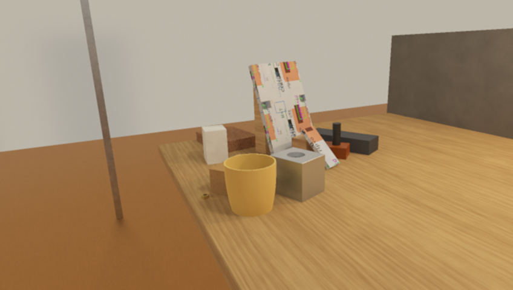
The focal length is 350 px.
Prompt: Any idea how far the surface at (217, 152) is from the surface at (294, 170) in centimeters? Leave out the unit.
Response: 28

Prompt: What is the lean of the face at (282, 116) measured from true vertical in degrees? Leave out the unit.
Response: 19

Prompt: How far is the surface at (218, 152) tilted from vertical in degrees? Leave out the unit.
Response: 0

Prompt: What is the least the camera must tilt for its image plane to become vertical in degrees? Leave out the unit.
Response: 16

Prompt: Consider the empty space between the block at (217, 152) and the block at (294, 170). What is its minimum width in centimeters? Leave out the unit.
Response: 20

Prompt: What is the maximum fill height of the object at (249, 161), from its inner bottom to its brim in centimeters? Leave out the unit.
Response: 8

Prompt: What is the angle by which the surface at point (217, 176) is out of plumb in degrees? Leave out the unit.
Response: 0

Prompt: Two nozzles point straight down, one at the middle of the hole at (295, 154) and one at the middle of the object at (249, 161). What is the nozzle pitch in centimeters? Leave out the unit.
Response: 11

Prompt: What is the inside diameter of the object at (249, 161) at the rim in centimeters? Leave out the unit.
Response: 8

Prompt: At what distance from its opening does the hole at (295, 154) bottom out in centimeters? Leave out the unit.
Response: 1

